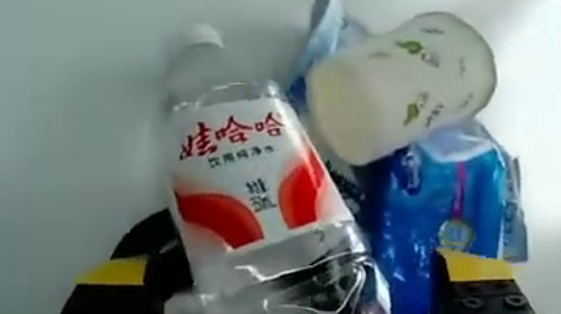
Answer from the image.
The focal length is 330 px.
The physical width of the tipped white paper cup comes out to 5 cm.
Between the blue plastic packet and the tipped white paper cup, the one that lies farther from the camera is the blue plastic packet.
